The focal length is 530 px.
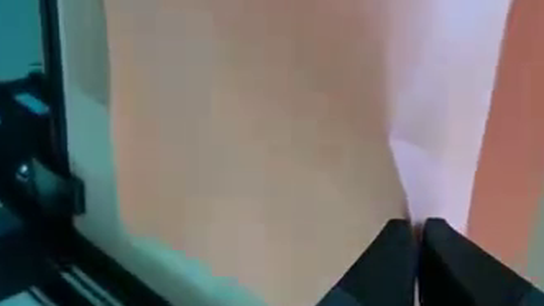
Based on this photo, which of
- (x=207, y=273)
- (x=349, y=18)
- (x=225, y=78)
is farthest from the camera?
(x=207, y=273)

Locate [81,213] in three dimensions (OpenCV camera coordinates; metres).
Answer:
(-0.126, 0.041, 0.391)

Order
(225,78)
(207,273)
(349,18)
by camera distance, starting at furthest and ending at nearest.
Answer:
1. (207,273)
2. (225,78)
3. (349,18)

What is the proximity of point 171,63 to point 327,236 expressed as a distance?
115 mm

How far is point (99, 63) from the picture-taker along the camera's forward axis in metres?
0.322

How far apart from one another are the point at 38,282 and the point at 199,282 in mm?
144

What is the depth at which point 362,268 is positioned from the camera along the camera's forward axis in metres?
0.079

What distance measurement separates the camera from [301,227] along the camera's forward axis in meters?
0.240

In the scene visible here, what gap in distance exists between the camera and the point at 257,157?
0.247m

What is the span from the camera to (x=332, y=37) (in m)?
0.200

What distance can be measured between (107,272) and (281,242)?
174mm

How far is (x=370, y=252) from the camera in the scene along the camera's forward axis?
8.4 cm

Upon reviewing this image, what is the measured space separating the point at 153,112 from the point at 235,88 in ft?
0.225

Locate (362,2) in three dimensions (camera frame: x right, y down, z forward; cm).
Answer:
(3.2, -5.3, 18.7)

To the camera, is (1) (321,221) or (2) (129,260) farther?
(2) (129,260)

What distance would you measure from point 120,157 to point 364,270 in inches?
10.83

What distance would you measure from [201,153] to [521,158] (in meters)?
0.162

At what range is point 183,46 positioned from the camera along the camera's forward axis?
0.860 feet

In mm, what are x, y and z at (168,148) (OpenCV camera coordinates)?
(-52, -2, 295)

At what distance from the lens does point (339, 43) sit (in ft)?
0.653

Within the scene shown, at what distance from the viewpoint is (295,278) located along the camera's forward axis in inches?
9.97

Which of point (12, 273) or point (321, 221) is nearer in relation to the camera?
point (321, 221)

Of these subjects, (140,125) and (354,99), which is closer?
(354,99)
